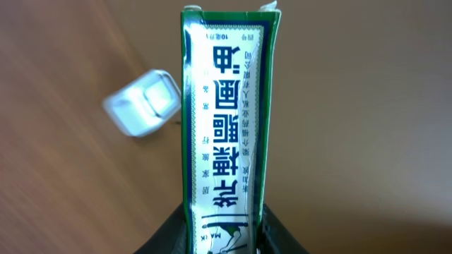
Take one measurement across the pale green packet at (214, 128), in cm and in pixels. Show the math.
Physical span: about 2.8 cm
Edges: (182, 128), (268, 128)
Apparent span = 268 - 182 = 86 px
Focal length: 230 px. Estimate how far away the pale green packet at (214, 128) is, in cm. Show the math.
Depth = focal length * physical span / apparent span = 230 * 2.8 / 86 = 7.5 cm
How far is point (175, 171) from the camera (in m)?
0.574
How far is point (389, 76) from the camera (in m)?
0.474
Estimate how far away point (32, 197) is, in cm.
28.2
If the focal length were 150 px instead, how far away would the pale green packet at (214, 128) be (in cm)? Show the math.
Depth = focal length * physical span / apparent span = 150 * 2.8 / 86 = 4.9 cm
